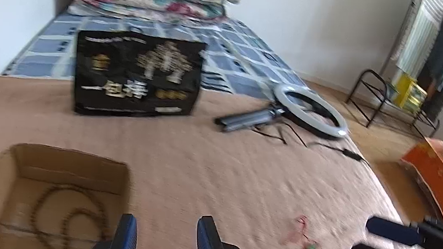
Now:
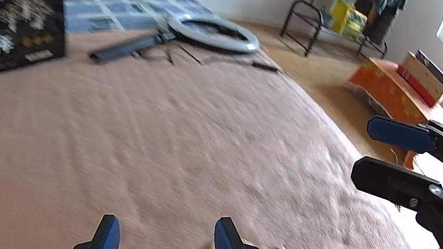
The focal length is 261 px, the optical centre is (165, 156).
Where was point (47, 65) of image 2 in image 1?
[174, 120]
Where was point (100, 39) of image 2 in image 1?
[219, 101]
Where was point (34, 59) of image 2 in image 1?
[163, 112]
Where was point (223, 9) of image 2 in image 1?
[298, 69]
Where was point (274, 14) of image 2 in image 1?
[343, 80]
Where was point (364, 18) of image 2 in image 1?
[424, 93]
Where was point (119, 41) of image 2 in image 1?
[239, 109]
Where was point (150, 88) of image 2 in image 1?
[271, 169]
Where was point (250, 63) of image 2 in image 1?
[341, 150]
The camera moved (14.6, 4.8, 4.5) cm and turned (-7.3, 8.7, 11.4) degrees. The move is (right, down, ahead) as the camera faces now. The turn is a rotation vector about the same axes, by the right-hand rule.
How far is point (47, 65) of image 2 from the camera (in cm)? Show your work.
Same point in image 1: (174, 120)
Lens distortion: too large to triangulate
Estimated depth ≈ 43.4 cm
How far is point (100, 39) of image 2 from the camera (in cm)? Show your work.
Same point in image 1: (219, 101)
Lens distortion: too large to triangulate
Estimated depth ≈ 51.9 cm
